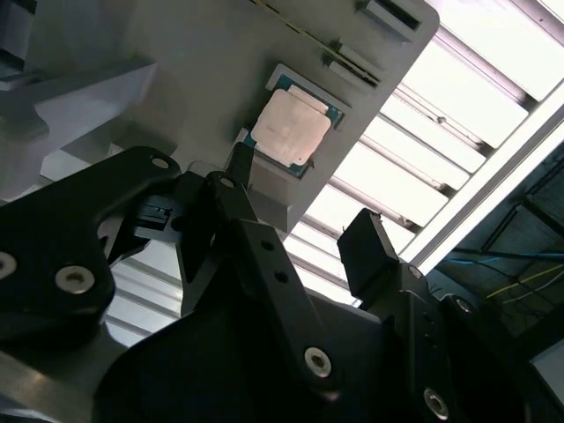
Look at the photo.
The cpu located at column 291, row 128 has a depth from the camera of 22.9 centimeters.
Looking through the camera, the point at column 502, row 287 is about 135.4 centimeters away.
Seen from the camera, the point at column 422, row 171 lies at a depth of 26.7 centimeters.
The camera sees the point at column 505, row 307 at a depth of 141.2 centimeters.
Of the point at column 337, row 215 and the point at column 115, row 147, the one in front from the camera's view is the point at column 115, row 147.
The cpu located at column 291, row 128 lies at a distance from the point at column 502, row 287 of about 146.3 centimeters.
The camera is separated from the point at column 534, row 19 by 21.7 centimeters.
The point at column 514, row 356 sits 9.5 centimeters from the camera.
